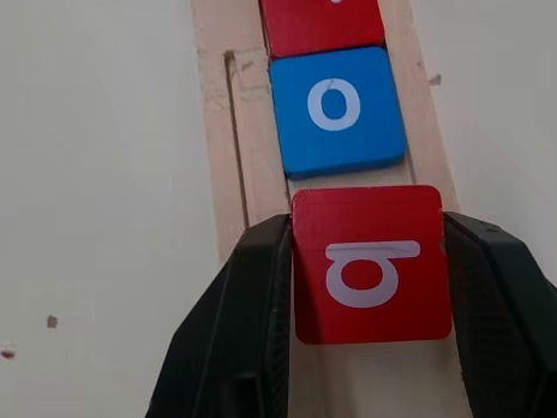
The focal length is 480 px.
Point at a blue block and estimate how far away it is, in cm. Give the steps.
Pixel: (337, 107)
Endpoints: (276, 121), (397, 103)
Size in pixels = sqrt((397 - 276)^2 + (121 - 103)^2) = 122 px
Physical size: about 3.1 cm
Depth = focal length * physical size / size in pixels = 480 * 3.1 / 122 = 12.2 cm
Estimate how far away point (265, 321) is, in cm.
6.6
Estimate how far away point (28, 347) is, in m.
0.120
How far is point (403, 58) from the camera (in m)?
0.131
